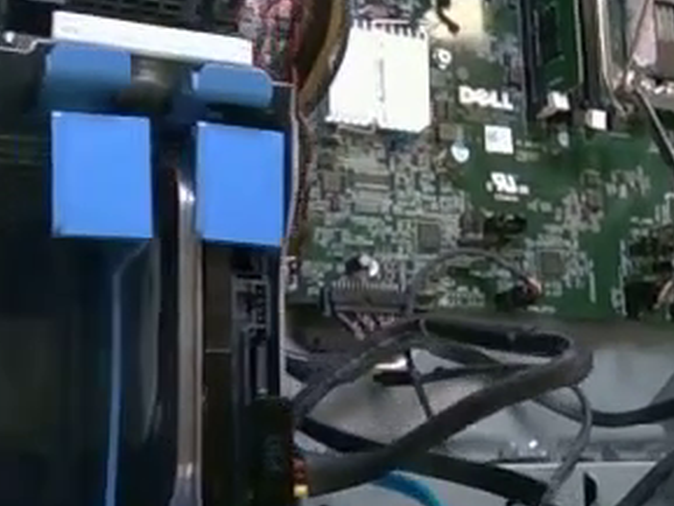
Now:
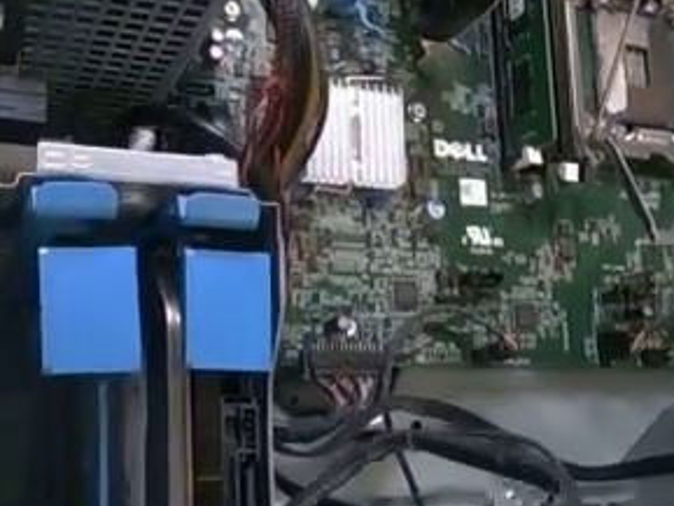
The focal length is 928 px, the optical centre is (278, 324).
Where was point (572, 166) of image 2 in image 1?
[599, 114]
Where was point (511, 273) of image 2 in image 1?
[536, 221]
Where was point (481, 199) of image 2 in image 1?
[506, 146]
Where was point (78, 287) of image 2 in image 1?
[90, 152]
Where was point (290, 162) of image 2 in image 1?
[310, 85]
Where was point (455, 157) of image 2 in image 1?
[481, 104]
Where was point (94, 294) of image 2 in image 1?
[107, 160]
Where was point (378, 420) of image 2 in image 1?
[401, 363]
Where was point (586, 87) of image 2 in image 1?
[615, 40]
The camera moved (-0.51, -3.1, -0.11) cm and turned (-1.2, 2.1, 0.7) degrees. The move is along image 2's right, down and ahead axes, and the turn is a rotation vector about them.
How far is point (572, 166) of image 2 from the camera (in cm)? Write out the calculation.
Same point in image 1: (599, 114)
Lens distortion: small
Without the rotation = (599, 114) rotated by (1.2, -2.1, -0.7) degrees = (560, 92)
Parallax in y = 92 − 166 = -74 px
Pixels from centre = 92 − 324 = -232 px
Depth = (focal length × move down − pixels from centre × move ahead) / parallax = (928 × (-3.1) − (-232) × (-0.11)) / (-74) = (-2876.8 − 25.52) / (-74) = -2902.32 / (-74) = 39.2 cm
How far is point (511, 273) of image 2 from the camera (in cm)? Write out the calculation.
Same point in image 1: (536, 221)
Lens distortion: small
Without the rotation = (536, 221) rotated by (1.2, -2.1, -0.7) degrees = (499, 199)
Parallax in y = 199 − 273 = -74 px
Pixels from centre = 199 − 324 = -125 px
Depth = (focal length × move down − pixels from centre × move ahead) / parallax = (928 × (-3.1) − (-125) × (-0.11)) / (-74) = (-2876.8 − 13.75) / (-74) = -2890.55 / (-74) = 39.1 cm
